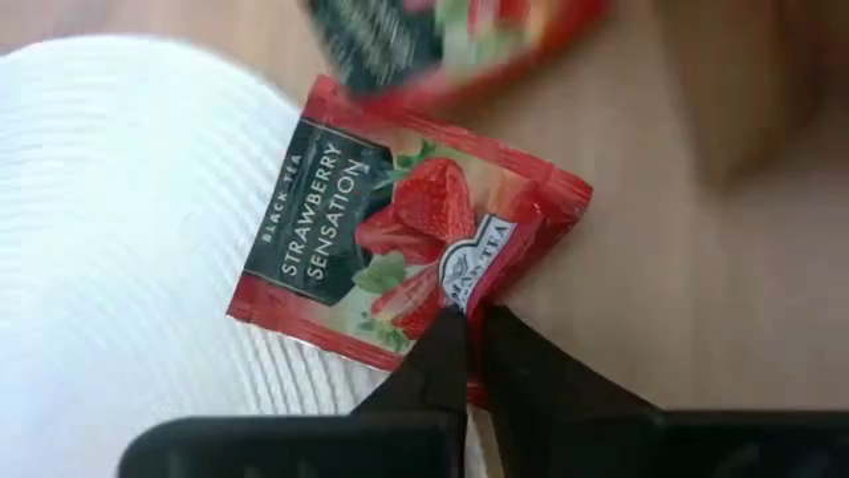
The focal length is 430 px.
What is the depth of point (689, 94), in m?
0.09
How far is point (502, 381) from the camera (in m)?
0.08
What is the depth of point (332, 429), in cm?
3.5
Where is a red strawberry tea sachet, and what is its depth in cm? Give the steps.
Pixel: (417, 211)
Endpoints: (272, 194), (508, 283)
Apparent size = √((508 − 272)² + (283 − 194)²) = 252 px
Physical size ≈ 6.0 cm
Distance = focal length × physical size / apparent size = 430 × 6.0 / 252 = 10.2 cm
